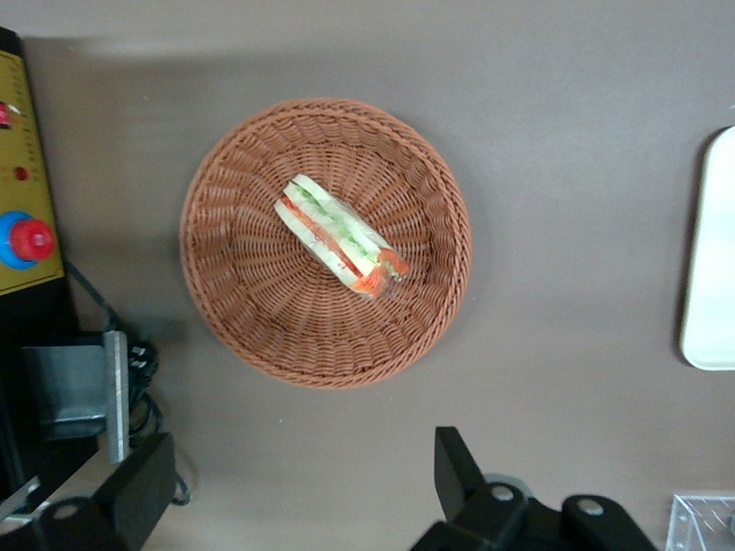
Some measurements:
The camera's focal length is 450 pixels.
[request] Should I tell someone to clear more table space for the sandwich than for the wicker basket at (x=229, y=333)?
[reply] no
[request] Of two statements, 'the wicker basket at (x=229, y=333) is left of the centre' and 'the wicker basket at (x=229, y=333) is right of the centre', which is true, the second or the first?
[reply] the first
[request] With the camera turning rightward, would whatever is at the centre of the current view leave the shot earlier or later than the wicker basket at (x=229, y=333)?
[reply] later
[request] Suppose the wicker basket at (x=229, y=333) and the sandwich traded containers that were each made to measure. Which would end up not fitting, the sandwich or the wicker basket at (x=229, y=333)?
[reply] the wicker basket
